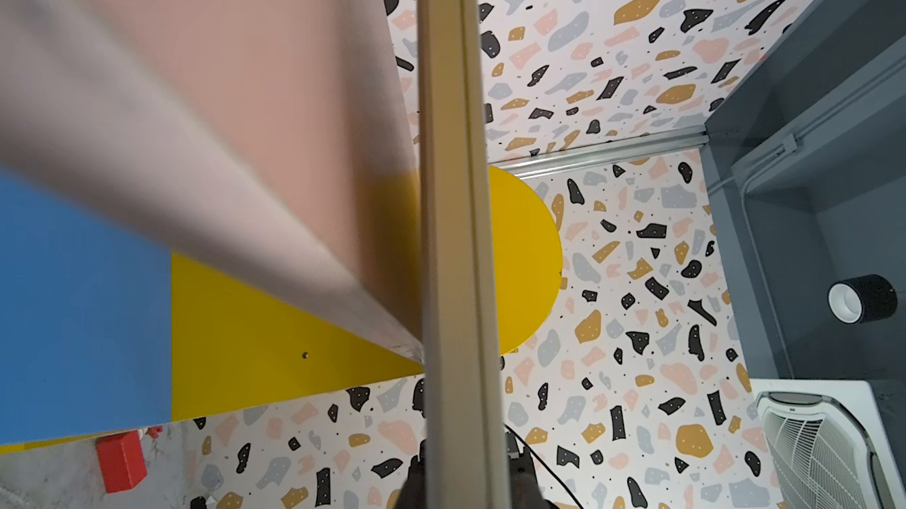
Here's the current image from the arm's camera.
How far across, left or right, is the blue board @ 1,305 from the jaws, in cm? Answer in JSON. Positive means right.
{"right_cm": -28.2}

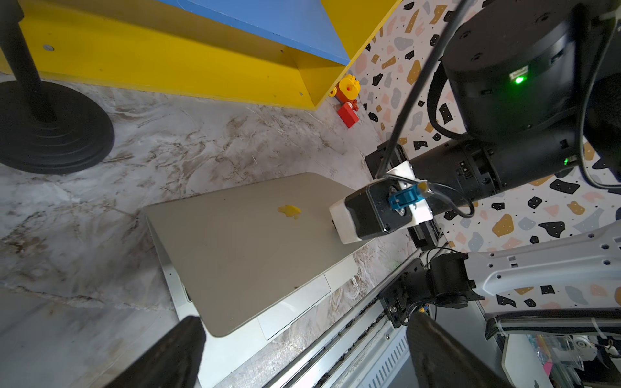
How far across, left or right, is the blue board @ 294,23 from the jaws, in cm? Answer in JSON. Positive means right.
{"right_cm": -2.0}

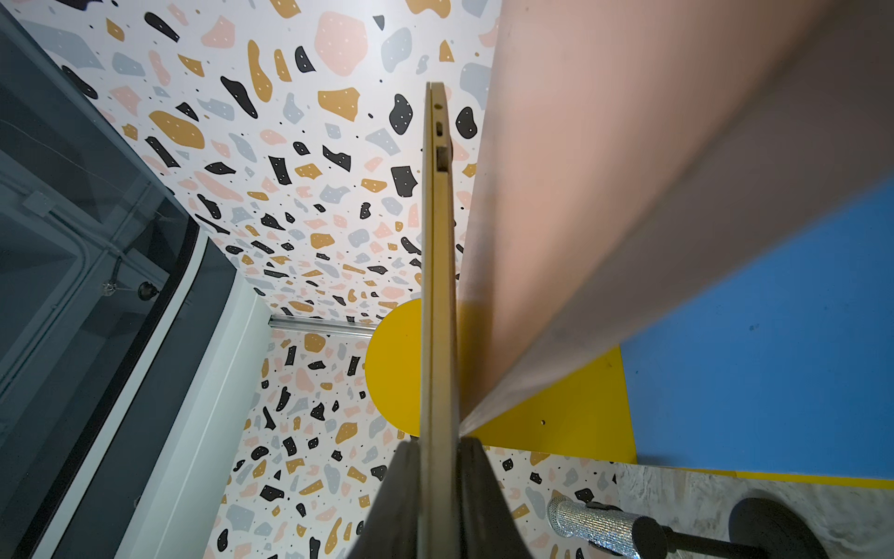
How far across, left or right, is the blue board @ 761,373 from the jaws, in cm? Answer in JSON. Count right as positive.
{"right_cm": 27.9}

